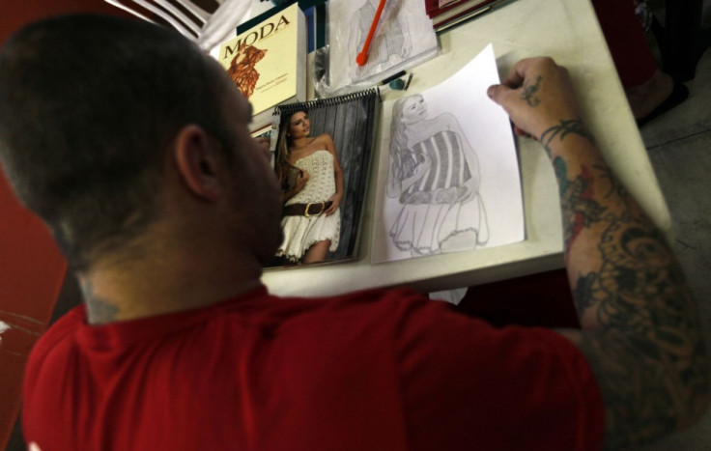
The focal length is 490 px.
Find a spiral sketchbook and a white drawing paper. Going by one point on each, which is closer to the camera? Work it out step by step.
Spiral sketchbook: pixel (350, 155), depth ~ 73.4 cm
White drawing paper: pixel (448, 170), depth ~ 64.8 cm
Depths: 64.8 < 73.4
Answer: white drawing paper
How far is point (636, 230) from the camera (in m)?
0.504
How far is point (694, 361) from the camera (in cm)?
46.0
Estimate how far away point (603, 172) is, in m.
0.540
